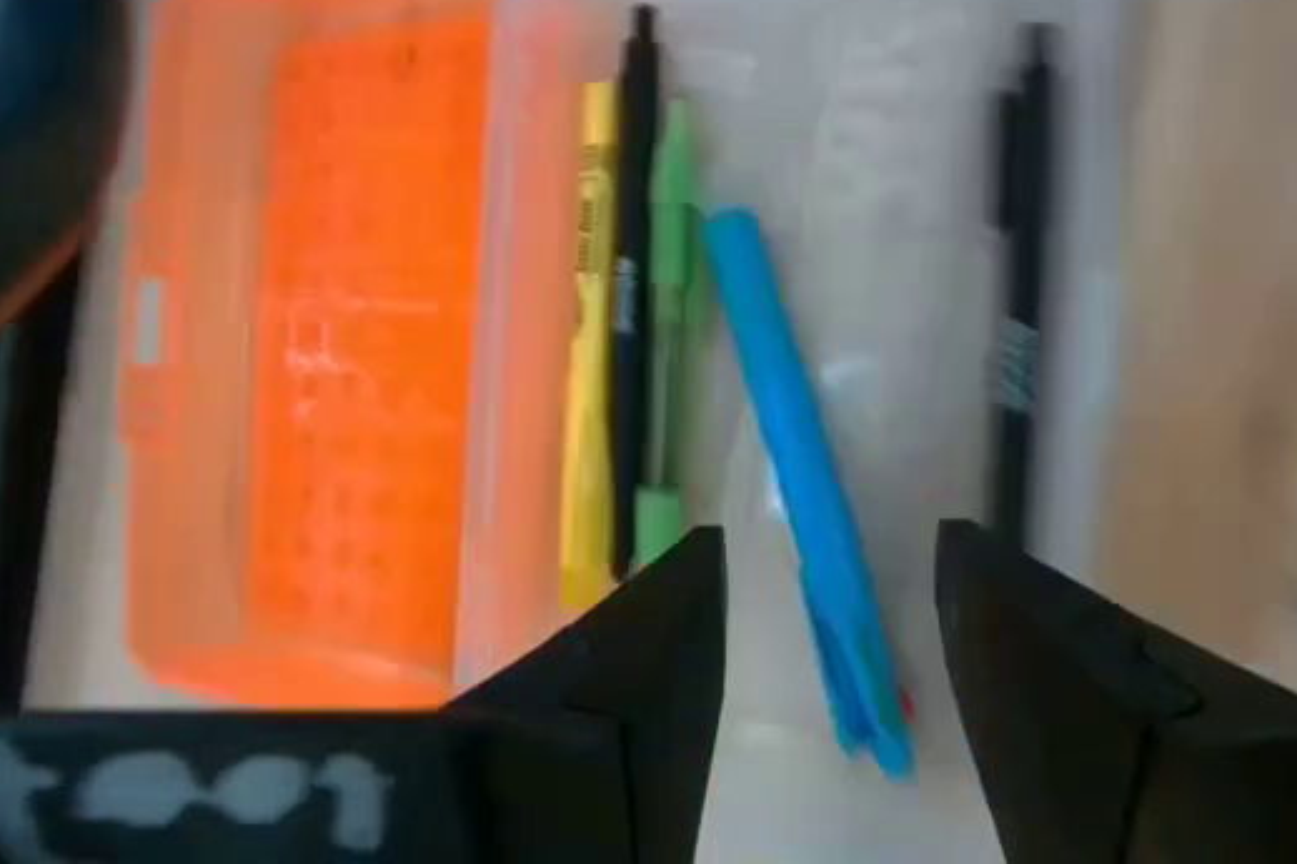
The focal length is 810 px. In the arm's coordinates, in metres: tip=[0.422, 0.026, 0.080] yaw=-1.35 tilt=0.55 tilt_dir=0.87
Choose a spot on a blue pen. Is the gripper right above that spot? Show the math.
Blue pen: at (840, 592)
Going straight down, the gripper lands at: (935, 534)
Offset right in the picture ≈ -0.019 m
Offset up in the picture ≈ -0.012 m
Picture right, in the arm's axes = (cos(yaw), sin(yaw)) = (cos(-1.35), sin(-1.35)) = (0.219, -0.976)
Picture up, in the arm's axes = (-sin(yaw), cos(yaw)) = (0.976, 0.219)
Move = offset right · picture right + offset up · picture up = -0.019 · (0.219, -0.976) + (-0.012) · (0.976, 0.219) = (-0.016, 0.016) m
Goal = tip + move = (0.422, 0.026) + (-0.016, 0.016) = (0.406, 0.042) m
Length of the move = √((-0.016)² + 0.016²) = 0.023 m
Lined up (within 0.02 m)? 0.023 ≥ 0.02, so no
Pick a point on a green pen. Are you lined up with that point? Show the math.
Green pen: at (662, 517)
Going straight down, the gripper lands at: (935, 534)
Offset right in the picture ≈ -0.063 m
Offset up in the picture ≈ 0.004 m
Picture right, in the arm's axes = (cos(yaw), sin(yaw)) = (cos(-1.35), sin(-1.35)) = (0.219, -0.976)
Picture up, in the arm's axes = (-sin(yaw), cos(yaw)) = (0.976, 0.219)
Move = offset right · picture right + offset up · picture up = -0.063 · (0.219, -0.976) + 0.004 · (0.976, 0.219) = (-0.010, 0.062) m
Goal = tip + move = (0.422, 0.026) + (-0.010, 0.062) = (0.412, 0.088) m
Length of the move = √((-0.010)² + 0.062²) = 0.063 m
Lined up (within 0.02 m)? 0.063 ≥ 0.02, so no
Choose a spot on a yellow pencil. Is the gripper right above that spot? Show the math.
Yellow pencil: at (589, 487)
Going straight down, the gripper lands at: (935, 534)
Offset right in the picture ≈ -0.081 m
Offset up in the picture ≈ 0.011 m
Picture right, in the arm's axes = (cos(yaw), sin(yaw)) = (cos(-1.35), sin(-1.35)) = (0.219, -0.976)
Picture up, in the arm's axes = (-sin(yaw), cos(yaw)) = (0.976, 0.219)
Move = offset right · picture right + offset up · picture up = -0.081 · (0.219, -0.976) + 0.011 · (0.976, 0.219) = (-0.007, 0.081) m
Goal = tip + move = (0.422, 0.026) + (-0.007, 0.081) = (0.415, 0.107) m
Length of the move = √((-0.007)² + 0.081²) = 0.081 m
Lined up (within 0.02 m)? 0.081 ≥ 0.02, so no
